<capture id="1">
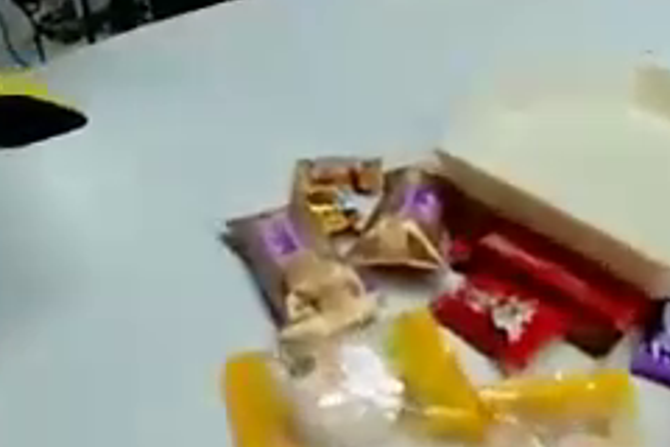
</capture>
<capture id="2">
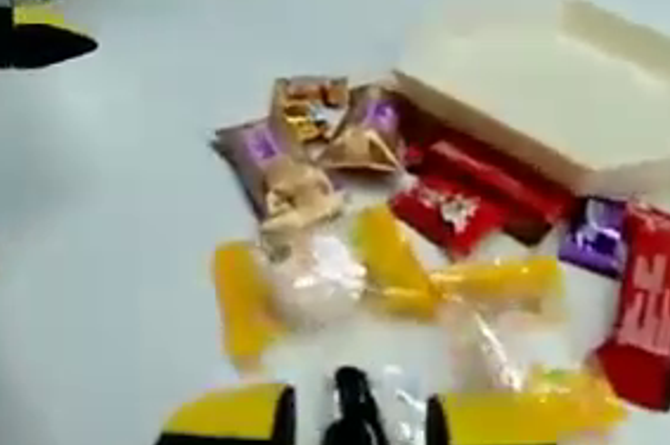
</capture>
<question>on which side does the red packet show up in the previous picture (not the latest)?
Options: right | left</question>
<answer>right</answer>
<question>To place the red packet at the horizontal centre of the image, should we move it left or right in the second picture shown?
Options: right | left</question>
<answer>left</answer>
